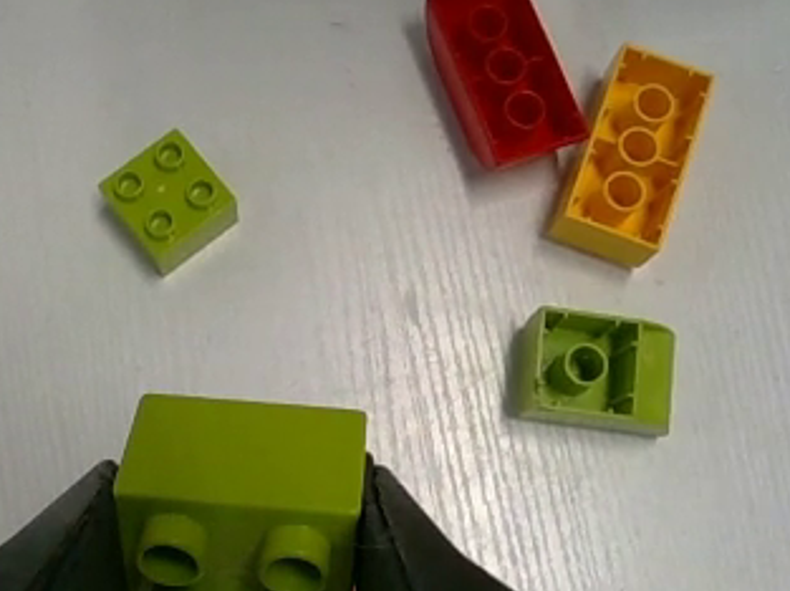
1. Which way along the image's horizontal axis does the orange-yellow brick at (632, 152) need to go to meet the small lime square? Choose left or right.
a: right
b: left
b
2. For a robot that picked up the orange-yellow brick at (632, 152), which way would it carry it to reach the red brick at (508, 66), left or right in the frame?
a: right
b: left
b
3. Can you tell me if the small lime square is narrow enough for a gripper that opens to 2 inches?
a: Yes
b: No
a
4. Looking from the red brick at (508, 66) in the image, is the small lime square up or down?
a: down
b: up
a
